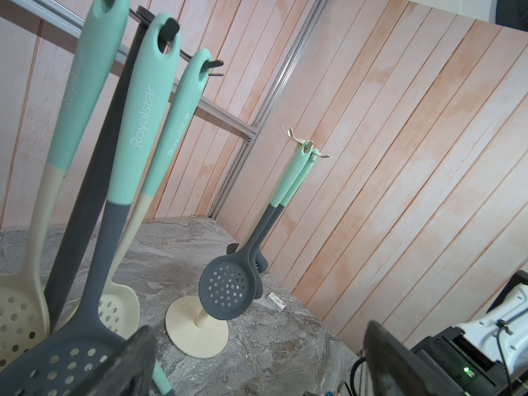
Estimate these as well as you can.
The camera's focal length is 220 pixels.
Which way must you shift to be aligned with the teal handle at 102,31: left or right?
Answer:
Left.
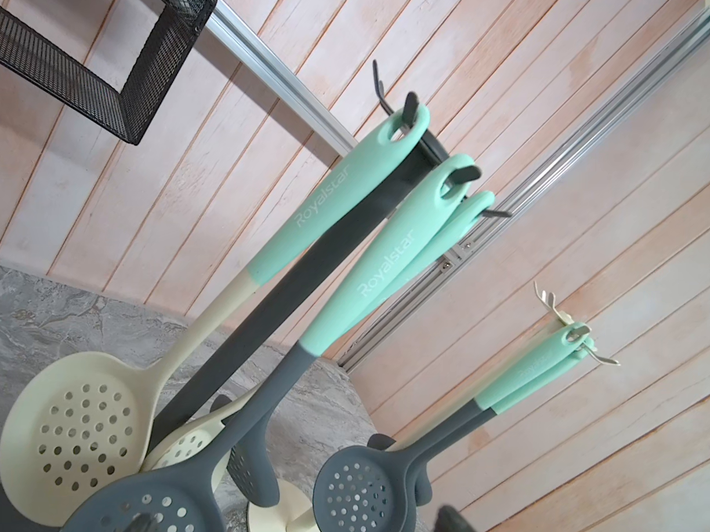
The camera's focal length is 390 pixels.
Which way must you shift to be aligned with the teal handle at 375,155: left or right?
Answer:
Right.
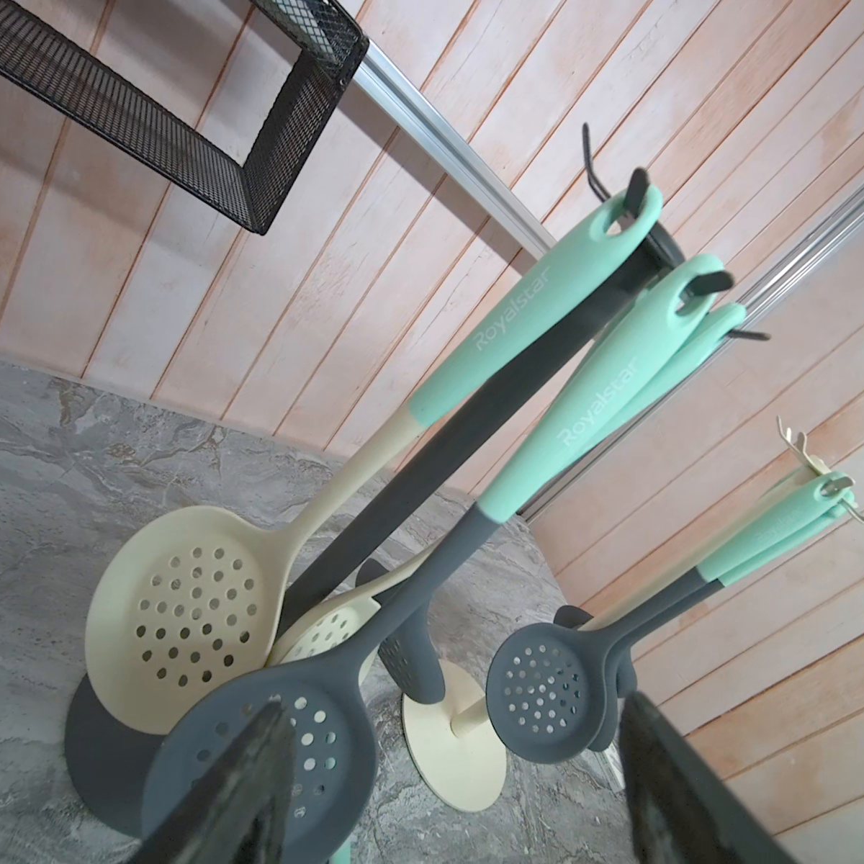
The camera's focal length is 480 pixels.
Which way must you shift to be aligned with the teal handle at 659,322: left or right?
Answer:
Right.
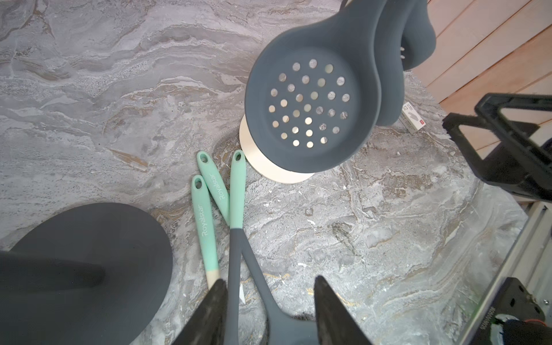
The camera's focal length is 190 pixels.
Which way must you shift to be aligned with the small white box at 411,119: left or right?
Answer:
Right.
